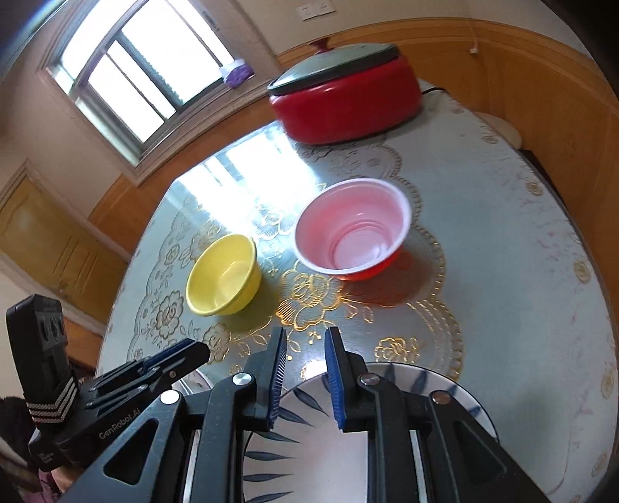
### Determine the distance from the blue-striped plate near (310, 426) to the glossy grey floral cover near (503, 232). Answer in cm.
26.5 cm

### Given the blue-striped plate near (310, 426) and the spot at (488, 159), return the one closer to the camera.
the blue-striped plate near (310, 426)

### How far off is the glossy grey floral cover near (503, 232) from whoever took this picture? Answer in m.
0.186 m

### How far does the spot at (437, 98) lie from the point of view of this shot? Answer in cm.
36.7 cm

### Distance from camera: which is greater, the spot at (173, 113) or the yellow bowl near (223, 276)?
the spot at (173, 113)

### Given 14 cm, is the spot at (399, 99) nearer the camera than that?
no

